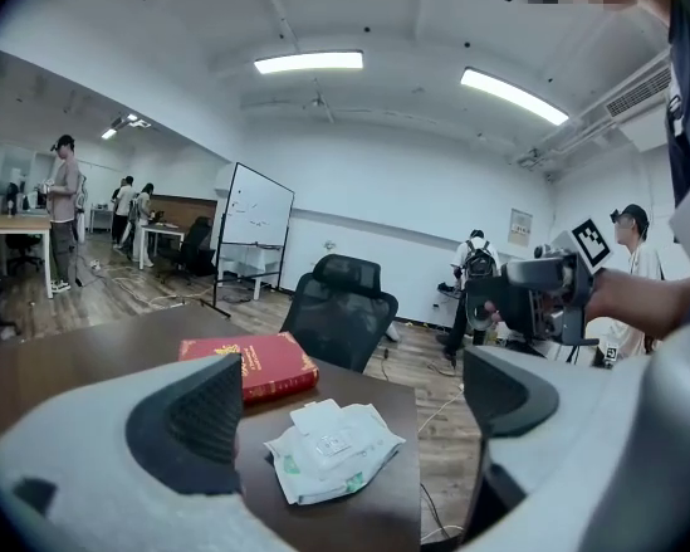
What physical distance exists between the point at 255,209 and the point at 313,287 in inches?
73.79

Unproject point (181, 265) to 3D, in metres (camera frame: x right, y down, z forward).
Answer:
(-2.927, -0.135, 2.823)

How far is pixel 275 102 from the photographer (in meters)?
2.37

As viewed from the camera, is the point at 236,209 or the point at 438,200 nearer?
the point at 236,209

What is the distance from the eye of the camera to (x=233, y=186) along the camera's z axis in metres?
1.82

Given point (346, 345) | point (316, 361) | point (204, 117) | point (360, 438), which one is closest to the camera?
point (360, 438)

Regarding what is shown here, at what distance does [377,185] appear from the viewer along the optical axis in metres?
2.68

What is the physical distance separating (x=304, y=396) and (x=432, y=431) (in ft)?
4.01

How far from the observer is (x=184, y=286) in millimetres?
2480

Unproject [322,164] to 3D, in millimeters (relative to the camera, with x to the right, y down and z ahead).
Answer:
(-380, -1819, 2787)

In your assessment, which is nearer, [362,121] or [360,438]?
[360,438]

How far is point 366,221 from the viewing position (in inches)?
111.91

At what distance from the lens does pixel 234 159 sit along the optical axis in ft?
9.42

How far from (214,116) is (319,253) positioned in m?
2.92

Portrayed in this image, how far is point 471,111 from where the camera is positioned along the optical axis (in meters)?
1.79

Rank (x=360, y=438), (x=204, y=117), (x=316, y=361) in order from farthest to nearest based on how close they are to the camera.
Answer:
(x=204, y=117) > (x=316, y=361) > (x=360, y=438)

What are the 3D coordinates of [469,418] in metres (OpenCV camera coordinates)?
(0.939, 1.116, 1.123)

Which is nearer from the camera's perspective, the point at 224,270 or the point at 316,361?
the point at 316,361

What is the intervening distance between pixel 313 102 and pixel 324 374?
3138 millimetres

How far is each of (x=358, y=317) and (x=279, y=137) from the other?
356.0 centimetres

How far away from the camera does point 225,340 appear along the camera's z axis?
41.9 centimetres

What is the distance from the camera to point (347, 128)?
261.9 centimetres

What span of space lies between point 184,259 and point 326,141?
10.439 feet
